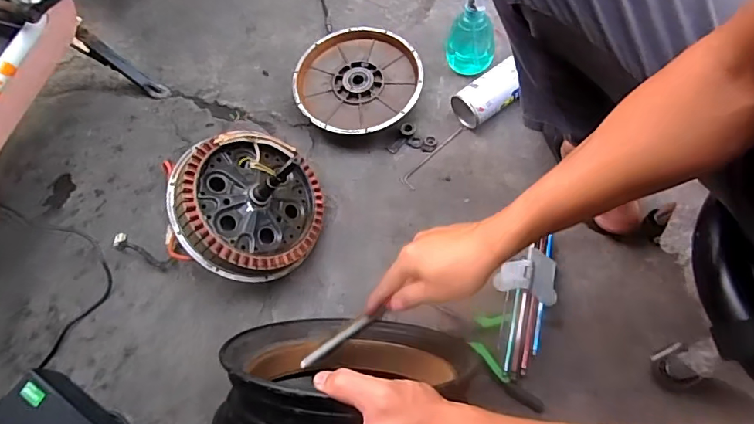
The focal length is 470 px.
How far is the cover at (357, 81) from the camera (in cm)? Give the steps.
Edges: (292, 81), (423, 81)
Physical span ≈ 23.5 cm
Span in the image = 423 − 292 = 131 px
Depth = focal length × physical span ÷ span in the image = 470 × 23.5 ÷ 131 = 84.3 cm
